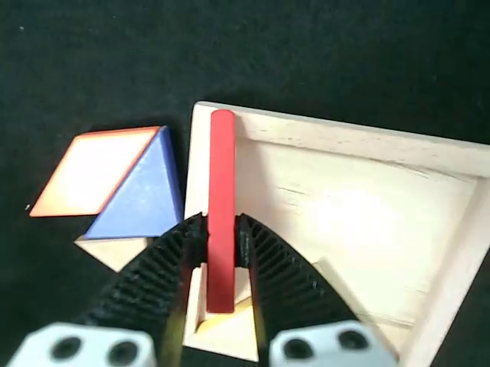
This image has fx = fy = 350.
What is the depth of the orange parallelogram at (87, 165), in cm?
14.4
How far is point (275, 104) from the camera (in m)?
0.136
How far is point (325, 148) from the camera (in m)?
0.136
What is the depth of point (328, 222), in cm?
15.0
